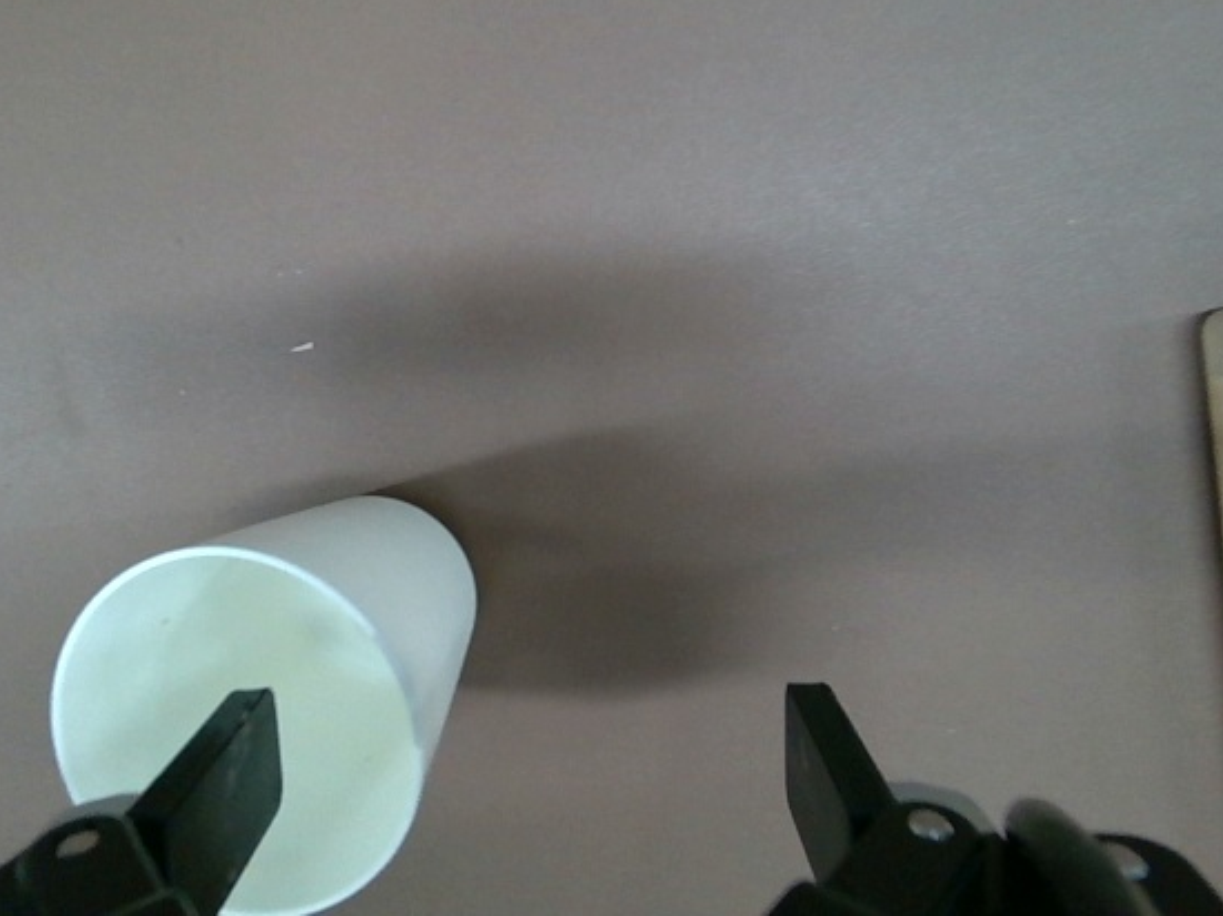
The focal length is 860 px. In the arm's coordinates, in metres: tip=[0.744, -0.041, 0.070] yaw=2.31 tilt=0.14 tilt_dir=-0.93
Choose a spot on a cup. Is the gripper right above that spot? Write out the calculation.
Cup: pixel (161, 648)
Where the gripper would land: (584, 574)
Offset right in the image ≈ -0.090 m
Offset up in the image ≈ -0.003 m
Image right, in the arm's axes = (cos(yaw), sin(yaw)) = (cos(2.31), sin(2.31)) = (-0.674, 0.739)
Image up, in the arm's axes = (-sin(yaw), cos(yaw)) = (-0.739, -0.674)
Move = offset right * image right + offset up * image up = -0.090 * (-0.674, 0.739) + (-0.003) * (-0.739, -0.674) = (0.063, -0.064) m
Target = tip + move = (0.744, -0.041) + (0.063, -0.064) = (0.807, -0.105) m
Distance to move = sqrt(0.063^2 + (-0.064)^2) = 0.090 m
Lined up (within 0.02 m)? 0.090 >= 0.02, so no
